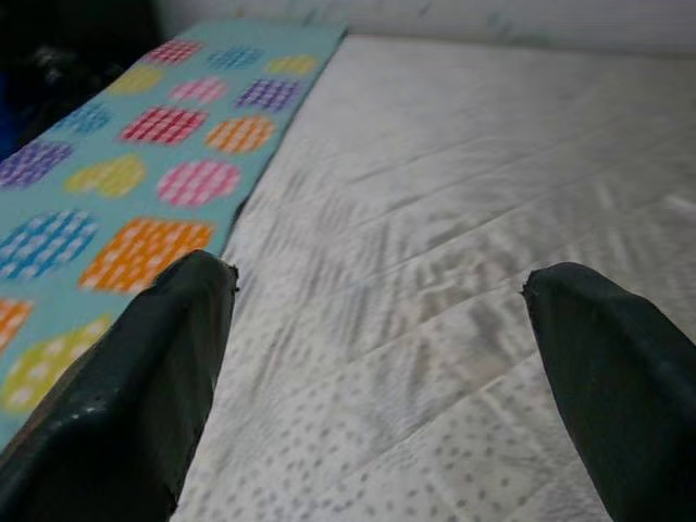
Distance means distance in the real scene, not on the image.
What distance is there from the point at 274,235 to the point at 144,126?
0.414m

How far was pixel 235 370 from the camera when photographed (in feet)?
1.523

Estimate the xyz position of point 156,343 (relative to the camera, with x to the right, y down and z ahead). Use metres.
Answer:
(-0.027, 0.012, 0.064)

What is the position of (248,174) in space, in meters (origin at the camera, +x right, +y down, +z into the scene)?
(-0.161, -0.133, 0.723)

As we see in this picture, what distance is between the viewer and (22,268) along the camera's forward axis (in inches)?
22.41

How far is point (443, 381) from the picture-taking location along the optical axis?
45.3 cm

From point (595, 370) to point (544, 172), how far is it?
0.733 m

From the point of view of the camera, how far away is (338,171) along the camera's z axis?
2.405 ft

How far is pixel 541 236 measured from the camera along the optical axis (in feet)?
2.019

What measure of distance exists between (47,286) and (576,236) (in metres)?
0.694

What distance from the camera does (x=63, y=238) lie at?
61.1cm

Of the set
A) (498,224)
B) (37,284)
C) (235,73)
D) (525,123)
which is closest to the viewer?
(37,284)

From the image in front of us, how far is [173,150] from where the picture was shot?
77.4 centimetres

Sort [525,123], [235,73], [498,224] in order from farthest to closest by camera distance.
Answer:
[235,73], [525,123], [498,224]

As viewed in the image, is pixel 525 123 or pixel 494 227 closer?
pixel 494 227

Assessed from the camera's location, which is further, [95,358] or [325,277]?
[325,277]

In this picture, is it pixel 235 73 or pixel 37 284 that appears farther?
pixel 235 73

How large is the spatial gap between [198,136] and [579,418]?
827mm

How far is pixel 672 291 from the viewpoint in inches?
21.39

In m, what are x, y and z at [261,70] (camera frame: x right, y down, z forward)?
(-0.196, -0.426, 1.015)

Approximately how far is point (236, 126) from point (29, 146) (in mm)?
359

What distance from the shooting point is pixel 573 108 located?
2.966 ft

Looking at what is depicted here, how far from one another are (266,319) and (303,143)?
39.8 centimetres
